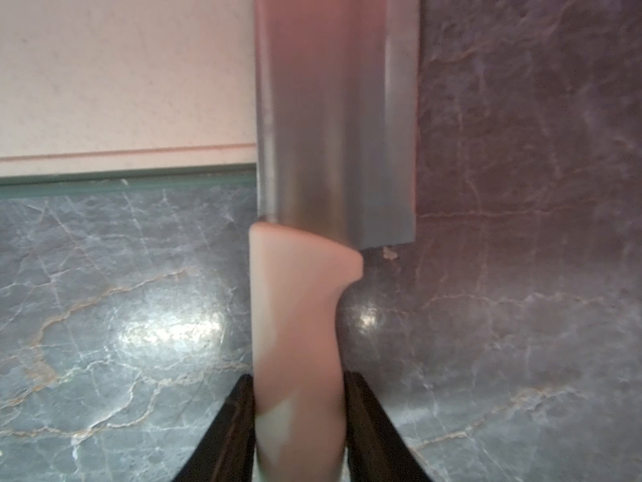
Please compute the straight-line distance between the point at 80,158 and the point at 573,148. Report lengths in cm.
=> 16.7 centimetres.
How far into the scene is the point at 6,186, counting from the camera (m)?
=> 0.082 metres.
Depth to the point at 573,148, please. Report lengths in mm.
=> 105 millimetres.
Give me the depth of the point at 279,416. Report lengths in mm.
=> 78 millimetres.
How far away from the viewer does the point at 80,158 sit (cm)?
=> 7.7 centimetres.
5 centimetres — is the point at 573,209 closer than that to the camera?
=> No.
